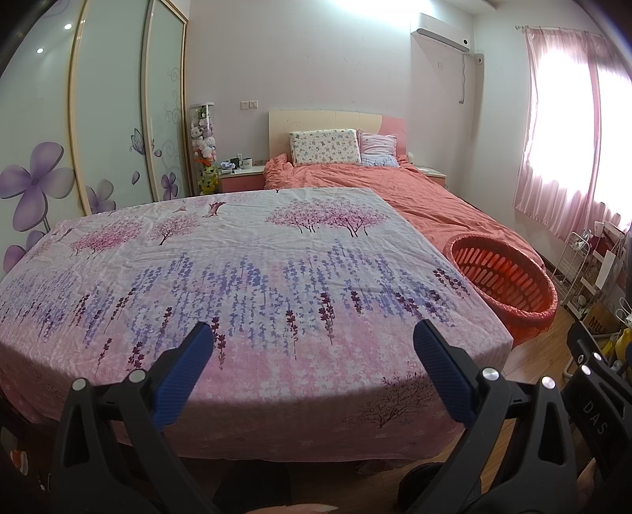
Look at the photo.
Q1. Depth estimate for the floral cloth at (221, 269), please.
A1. around 0.33 m

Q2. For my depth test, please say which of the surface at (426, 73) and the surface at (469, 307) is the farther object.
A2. the surface at (426, 73)

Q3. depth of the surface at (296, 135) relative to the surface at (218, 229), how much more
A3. around 1.63 m

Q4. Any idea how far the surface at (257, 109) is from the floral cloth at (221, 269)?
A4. around 2.32 m

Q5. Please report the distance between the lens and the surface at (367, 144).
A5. around 2.23 m

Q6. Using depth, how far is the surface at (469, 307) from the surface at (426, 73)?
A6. around 3.03 m

